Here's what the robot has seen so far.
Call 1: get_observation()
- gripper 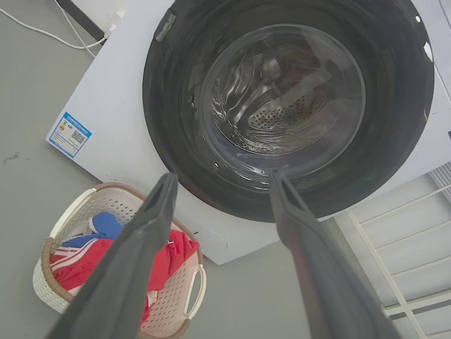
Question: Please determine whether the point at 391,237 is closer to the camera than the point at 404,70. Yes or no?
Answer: no

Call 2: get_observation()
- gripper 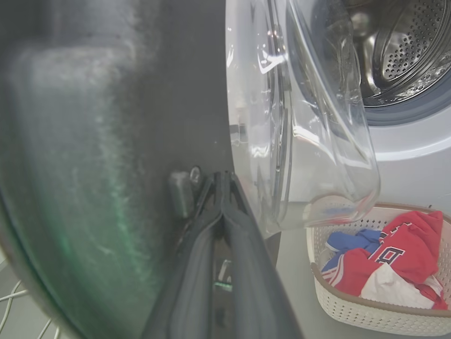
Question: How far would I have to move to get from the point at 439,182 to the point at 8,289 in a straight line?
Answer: 127.1 cm

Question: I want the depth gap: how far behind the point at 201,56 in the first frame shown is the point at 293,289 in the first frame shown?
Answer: 66.1 cm

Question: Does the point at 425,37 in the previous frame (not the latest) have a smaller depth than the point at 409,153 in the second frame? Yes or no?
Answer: yes

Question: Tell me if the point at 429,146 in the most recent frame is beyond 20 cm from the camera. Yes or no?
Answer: yes

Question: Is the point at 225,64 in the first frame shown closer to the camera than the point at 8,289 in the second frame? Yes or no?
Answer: yes

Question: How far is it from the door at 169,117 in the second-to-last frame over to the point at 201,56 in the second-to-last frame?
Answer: 12.5 cm

